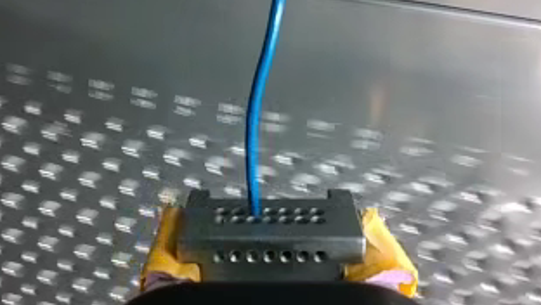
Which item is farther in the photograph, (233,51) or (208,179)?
(208,179)

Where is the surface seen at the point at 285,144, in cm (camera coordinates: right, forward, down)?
(0.6, 22.5, -0.3)

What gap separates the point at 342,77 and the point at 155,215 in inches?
4.31

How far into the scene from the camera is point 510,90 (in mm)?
204

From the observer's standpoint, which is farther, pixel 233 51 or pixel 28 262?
pixel 28 262

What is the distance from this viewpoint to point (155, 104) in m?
0.229

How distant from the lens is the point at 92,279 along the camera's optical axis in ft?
0.868

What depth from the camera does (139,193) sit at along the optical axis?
244mm

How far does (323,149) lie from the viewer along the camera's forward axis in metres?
0.223

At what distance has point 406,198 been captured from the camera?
0.736ft

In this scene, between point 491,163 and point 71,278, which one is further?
point 71,278

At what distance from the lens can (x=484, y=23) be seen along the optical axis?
197 millimetres

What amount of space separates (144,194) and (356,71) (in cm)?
11.2

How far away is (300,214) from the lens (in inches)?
4.73

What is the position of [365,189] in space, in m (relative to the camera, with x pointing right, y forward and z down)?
(0.041, 0.226, 0.016)

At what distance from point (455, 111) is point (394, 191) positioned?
4.1 centimetres

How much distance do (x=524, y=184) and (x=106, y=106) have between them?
0.592 feet
